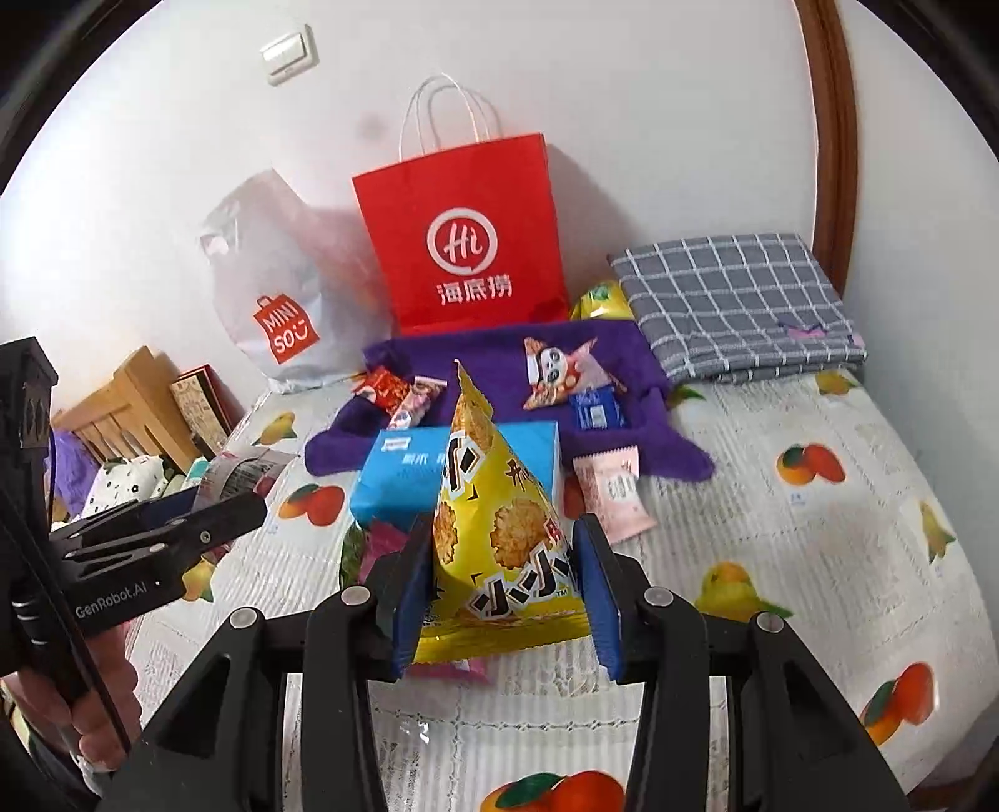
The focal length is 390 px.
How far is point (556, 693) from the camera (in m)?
0.194
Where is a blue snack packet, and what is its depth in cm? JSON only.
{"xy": [594, 410], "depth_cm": 35.6}
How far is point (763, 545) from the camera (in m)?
0.237
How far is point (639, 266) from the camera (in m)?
0.468
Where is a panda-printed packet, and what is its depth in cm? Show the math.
Location: (556, 373)
Edges: (528, 373), (609, 374)
Span in pixels = √((609 − 528)² + (374 − 373)²) = 81 px
Physical span ≈ 8.6 cm
Distance from the camera = focal length × physical span / span in pixels = 390 × 8.6 / 81 = 41.4 cm
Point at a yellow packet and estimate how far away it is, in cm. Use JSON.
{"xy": [507, 593], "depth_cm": 9.6}
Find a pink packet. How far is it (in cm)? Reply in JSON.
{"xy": [609, 478], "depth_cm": 29.4}
